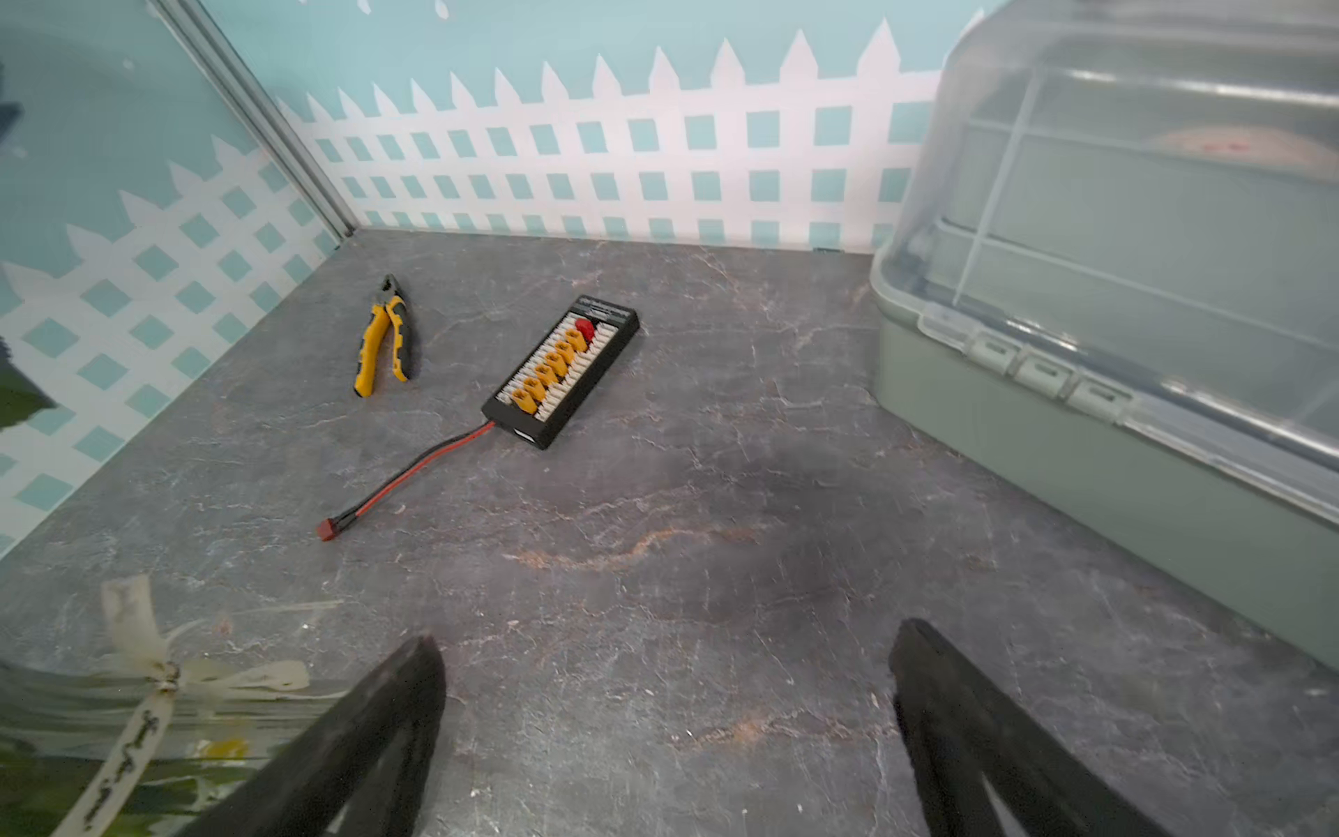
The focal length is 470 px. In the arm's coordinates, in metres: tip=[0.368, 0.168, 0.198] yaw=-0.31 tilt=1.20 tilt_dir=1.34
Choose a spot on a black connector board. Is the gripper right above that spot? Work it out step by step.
Black connector board: at (532, 405)
Where the gripper would land: (735, 780)
Gap right in the image ≈ -0.142 m
Gap up in the image ≈ 0.232 m
Image right, in the arm's axes = (cos(yaw), sin(yaw)) = (cos(-0.31), sin(-0.31)) = (0.952, -0.305)
Image up, in the arm's axes = (-sin(yaw), cos(yaw)) = (0.305, 0.952)
Move = gap right * image right + gap up * image up = -0.142 * (0.952, -0.305) + 0.232 * (0.305, 0.952) = (-0.064, 0.264) m
New position = tip + move = (0.368, 0.168) + (-0.064, 0.264) = (0.304, 0.432) m
Length of the move = sqrt((-0.064)^2 + 0.264^2) = 0.272 m
Lined up (within 0.02 m)? 0.272 >= 0.02, so no
